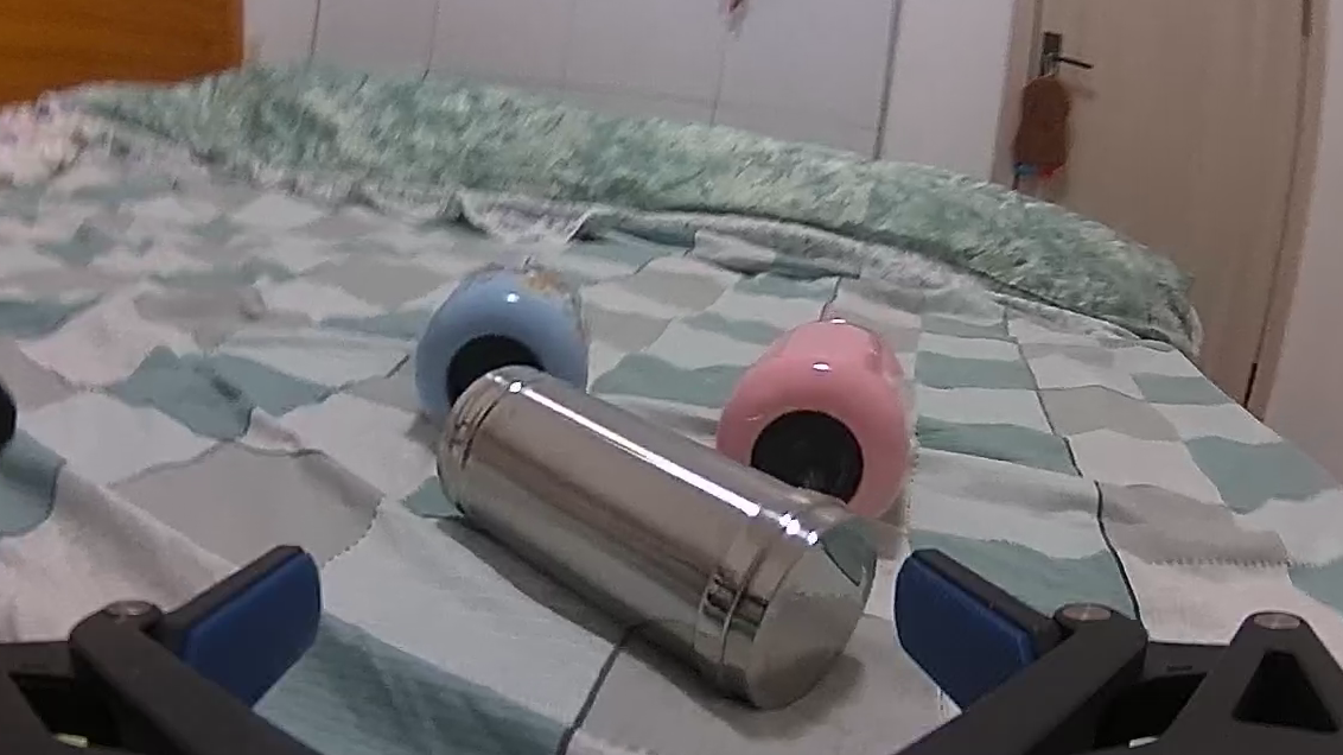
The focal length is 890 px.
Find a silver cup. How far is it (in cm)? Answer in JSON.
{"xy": [656, 535], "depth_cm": 24.9}
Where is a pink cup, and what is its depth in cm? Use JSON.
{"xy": [816, 417], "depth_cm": 33.9}
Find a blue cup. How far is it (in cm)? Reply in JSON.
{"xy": [502, 340], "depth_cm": 39.0}
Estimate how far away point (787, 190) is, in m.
1.081
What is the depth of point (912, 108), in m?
2.099
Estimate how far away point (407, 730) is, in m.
0.190
